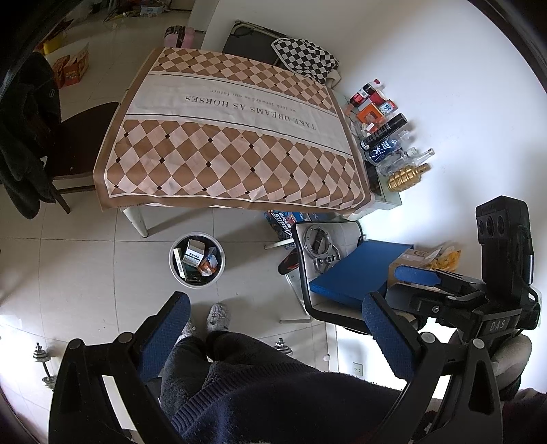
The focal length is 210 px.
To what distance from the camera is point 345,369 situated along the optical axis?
41.94 inches

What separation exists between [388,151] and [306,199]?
482 millimetres

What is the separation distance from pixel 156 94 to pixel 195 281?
674 millimetres

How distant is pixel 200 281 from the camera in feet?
2.55

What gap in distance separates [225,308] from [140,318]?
0.44 m

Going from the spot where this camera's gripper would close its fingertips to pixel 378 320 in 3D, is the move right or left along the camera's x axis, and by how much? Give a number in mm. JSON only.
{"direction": "right", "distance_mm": 53}

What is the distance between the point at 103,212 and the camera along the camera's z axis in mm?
832

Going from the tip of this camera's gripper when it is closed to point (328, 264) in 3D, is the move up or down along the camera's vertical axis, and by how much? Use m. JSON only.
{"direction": "down", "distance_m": 0.094}

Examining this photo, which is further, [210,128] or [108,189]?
[210,128]

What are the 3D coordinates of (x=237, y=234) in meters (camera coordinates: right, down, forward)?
(-0.204, 0.009, 1.151)

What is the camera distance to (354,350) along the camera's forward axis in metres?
1.02

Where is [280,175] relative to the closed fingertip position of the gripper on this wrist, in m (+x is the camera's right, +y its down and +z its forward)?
(0.014, -0.177, 0.375)

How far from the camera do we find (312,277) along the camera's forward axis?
2.567 feet

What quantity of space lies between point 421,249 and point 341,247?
0.38 meters

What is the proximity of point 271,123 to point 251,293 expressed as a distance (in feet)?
2.79

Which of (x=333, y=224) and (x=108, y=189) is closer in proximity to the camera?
(x=108, y=189)

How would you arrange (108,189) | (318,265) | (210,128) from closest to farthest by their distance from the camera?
(108,189) → (210,128) → (318,265)

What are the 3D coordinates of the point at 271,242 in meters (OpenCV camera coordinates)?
(-0.015, 0.056, 1.229)

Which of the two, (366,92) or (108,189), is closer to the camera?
(108,189)

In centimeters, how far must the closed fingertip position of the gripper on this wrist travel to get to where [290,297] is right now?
111.4

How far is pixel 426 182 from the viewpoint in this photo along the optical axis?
2.350ft

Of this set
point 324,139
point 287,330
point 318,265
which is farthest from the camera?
point 287,330

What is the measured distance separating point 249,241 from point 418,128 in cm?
108.1

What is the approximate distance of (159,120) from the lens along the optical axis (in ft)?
1.32

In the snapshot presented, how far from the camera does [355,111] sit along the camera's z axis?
3.079 feet

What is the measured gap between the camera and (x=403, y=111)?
777mm

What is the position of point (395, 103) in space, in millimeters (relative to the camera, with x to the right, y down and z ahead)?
(639, -688, 813)
